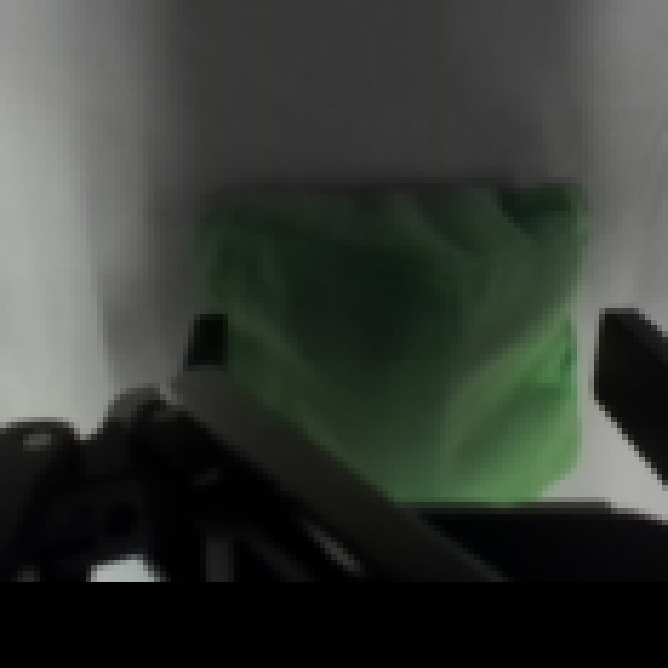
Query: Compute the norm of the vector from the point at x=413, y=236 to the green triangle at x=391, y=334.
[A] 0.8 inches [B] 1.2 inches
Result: [A] 0.8 inches
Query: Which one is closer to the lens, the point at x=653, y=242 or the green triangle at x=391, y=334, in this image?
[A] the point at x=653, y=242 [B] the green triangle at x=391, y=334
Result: [B] the green triangle at x=391, y=334
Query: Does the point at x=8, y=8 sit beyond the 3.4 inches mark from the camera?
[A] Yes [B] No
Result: [A] Yes
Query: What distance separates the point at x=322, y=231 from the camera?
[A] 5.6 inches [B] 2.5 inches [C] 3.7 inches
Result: [A] 5.6 inches
